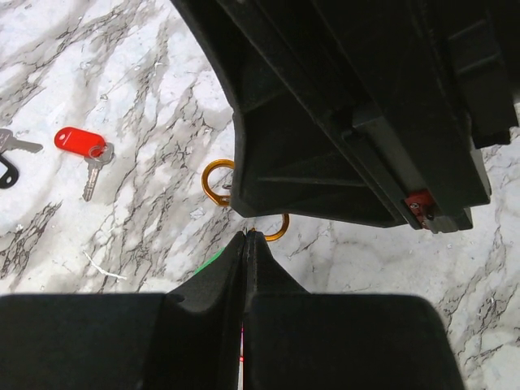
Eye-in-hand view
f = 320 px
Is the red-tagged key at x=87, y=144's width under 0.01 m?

no

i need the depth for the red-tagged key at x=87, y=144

about 27.2 cm

